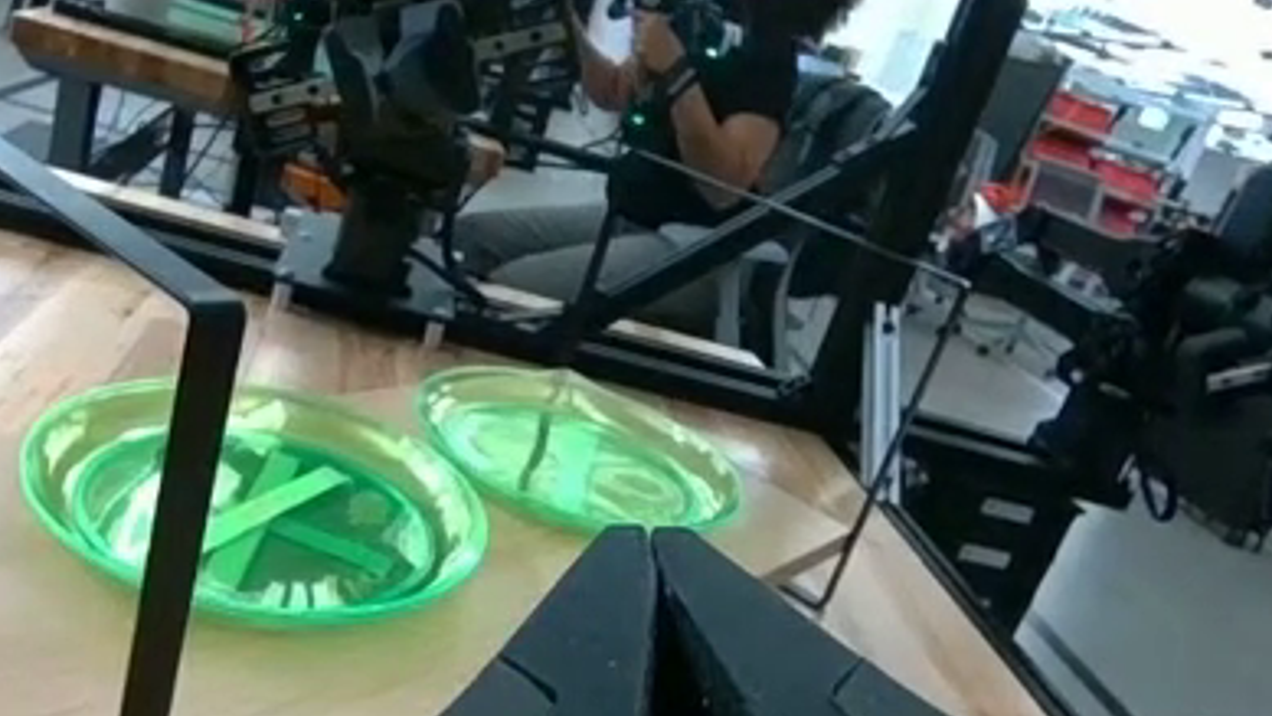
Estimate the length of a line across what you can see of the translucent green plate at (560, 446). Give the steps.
True size ≈ 15.9 cm
Opposite edges: (425, 386), (720, 520)
Apparent size = sqrt((720 - 425)^2 + (520 - 386)^2) = 324 px
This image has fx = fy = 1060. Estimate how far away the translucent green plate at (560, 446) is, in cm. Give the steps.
Distance = focal length * true size / apparent size = 1060 * 15.9 / 324 = 52.0 cm
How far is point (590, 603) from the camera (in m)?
0.084
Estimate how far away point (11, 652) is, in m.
0.286
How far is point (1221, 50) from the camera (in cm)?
432.2
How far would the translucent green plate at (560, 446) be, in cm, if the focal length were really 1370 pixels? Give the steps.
Distance = focal length * true size / apparent size = 1370 * 15.9 / 324 = 67.2 cm
